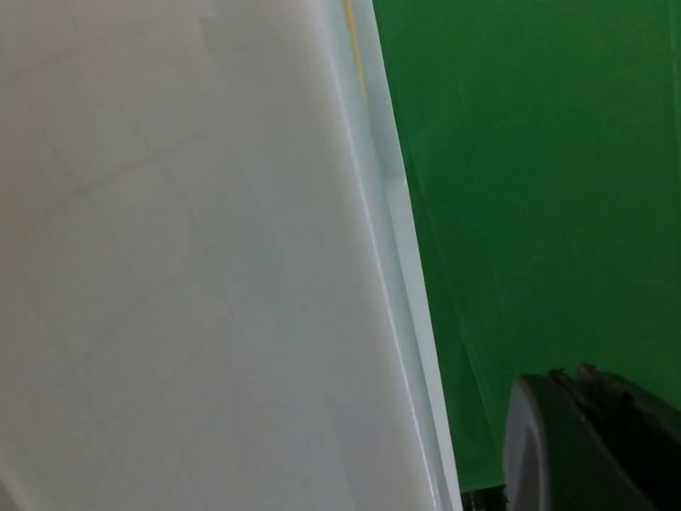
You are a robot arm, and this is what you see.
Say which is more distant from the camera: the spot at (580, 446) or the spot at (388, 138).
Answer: spot at (388, 138)
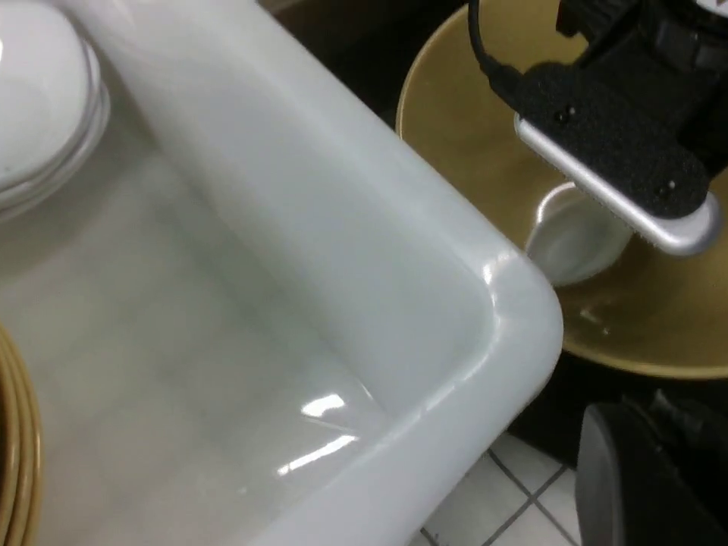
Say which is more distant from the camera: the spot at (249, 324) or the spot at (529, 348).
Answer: spot at (249, 324)
